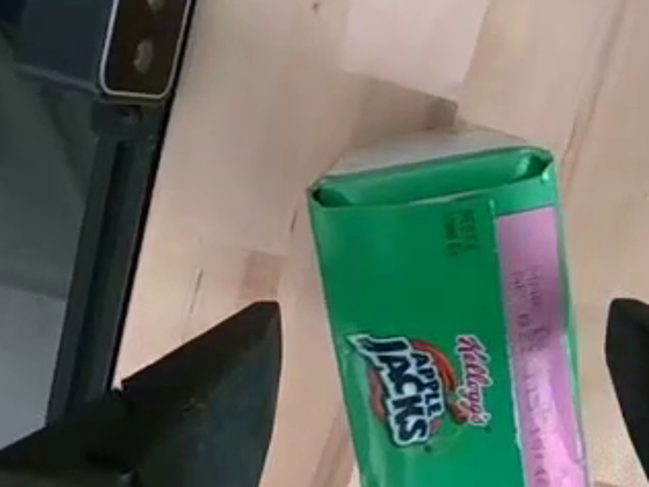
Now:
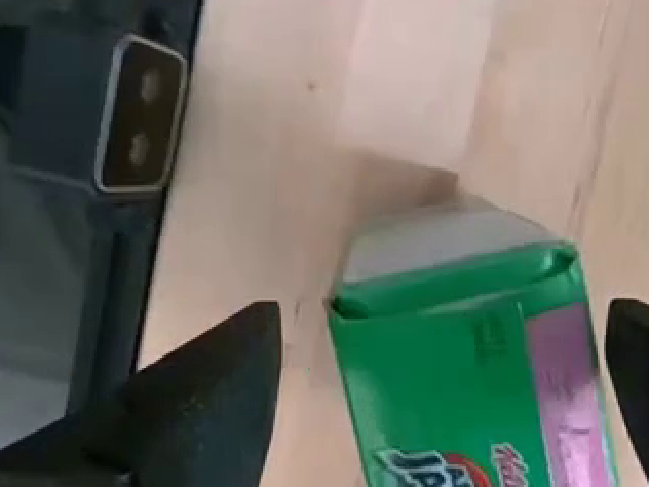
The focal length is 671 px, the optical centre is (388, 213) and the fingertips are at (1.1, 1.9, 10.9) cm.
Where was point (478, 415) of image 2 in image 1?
[445, 305]
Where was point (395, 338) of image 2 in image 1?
[371, 227]
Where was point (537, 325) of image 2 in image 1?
[508, 224]
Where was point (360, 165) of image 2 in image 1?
[362, 89]
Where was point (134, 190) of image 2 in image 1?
[138, 95]
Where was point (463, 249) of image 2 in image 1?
[444, 153]
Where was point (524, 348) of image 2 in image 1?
[494, 244]
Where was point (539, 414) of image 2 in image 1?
[503, 308]
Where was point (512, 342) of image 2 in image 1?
[482, 237]
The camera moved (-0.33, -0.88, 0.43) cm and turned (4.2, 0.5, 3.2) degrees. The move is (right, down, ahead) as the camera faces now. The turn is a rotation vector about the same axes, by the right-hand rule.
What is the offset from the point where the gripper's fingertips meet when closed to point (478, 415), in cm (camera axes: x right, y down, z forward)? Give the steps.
Same point in image 1: (445, 305)
Lens distortion: small
Without the rotation = (445, 305) rotated by (-4.2, -0.5, -3.2) degrees = (446, 352)
Parallax in y = 352 - 415 = -63 px
Pixels from centre = 352 - 213 = 139 px
Depth = (focal length · move down - pixels from centre · move ahead) / parallax = (671 · (-0.88) - 139 · 0.43) / (-63) = (-590.48 - 59.77) / (-63) = -650.25 / (-63) = 10.3 cm
Right of the camera = (x - centre x) · depth / focal length = (478 - 388) · 10.3 / 671 = 1.4 cm
Down from the camera = (y - centre y) · depth / focal length = (415 - 213) · 10.3 / 671 = 3.1 cm
From the fingertips = (right, down, depth) - fingertips = (1.4, 3.1, 10.3) - (1.1, 1.9, 10.9) = (0.3, 1.2, -0.6) cm
If I closed now, would that point be between the fingertips? yes
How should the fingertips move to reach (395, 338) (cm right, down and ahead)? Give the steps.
Same point in image 1: (371, 227)
Lens distortion: small
Without the rotation = (371, 227) rotated by (-4.2, -0.5, -3.2) degrees = (367, 277)
Parallax in y = 277 - 338 = -61 px
Pixels from centre = 277 - 213 = 64 px
Depth = (focal length · move down - pixels from centre · move ahead) / parallax = (671 · (-0.88) - 64 · 0.43) / (-61) = (-590.48 - 27.52) / (-61) = -618 / (-61) = 10.1 cm
Right of the camera = (x - centre x) · depth / focal length = (395 - 388) · 10.1 / 671 = 0.1 cm
Down from the camera = (y - centre y) · depth / focal length = (338 - 213) · 10.1 / 671 = 1.9 cm
From the fingertips = (right, down, depth) - fingertips = (0.1, 1.9, 10.1) - (1.1, 1.9, 10.9) = (-1.0, 0.0, -0.8) cm
If I closed now, would that point be between the fingertips? yes
